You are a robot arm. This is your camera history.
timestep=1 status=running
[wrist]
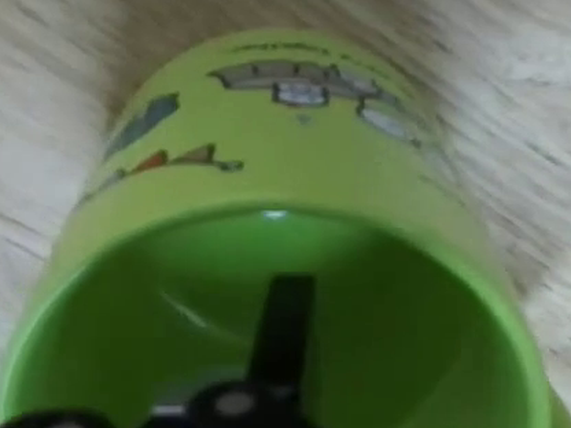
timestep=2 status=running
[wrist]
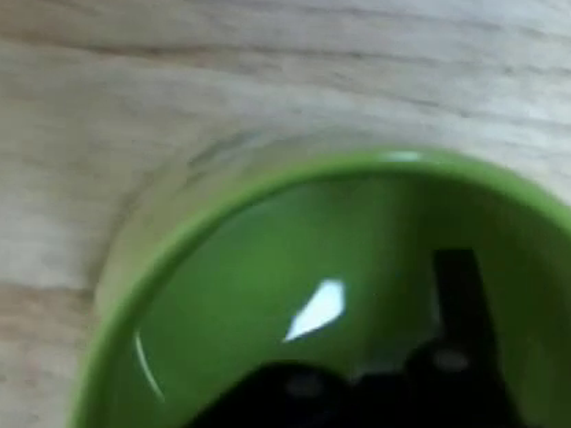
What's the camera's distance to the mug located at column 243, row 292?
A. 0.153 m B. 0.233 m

B

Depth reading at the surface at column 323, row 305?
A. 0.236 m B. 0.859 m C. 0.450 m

A

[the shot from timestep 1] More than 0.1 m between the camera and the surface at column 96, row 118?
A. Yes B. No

A

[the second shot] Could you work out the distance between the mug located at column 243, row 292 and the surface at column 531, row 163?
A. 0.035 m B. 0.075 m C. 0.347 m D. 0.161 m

B

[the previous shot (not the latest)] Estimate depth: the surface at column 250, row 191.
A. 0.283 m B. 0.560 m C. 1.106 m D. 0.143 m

D

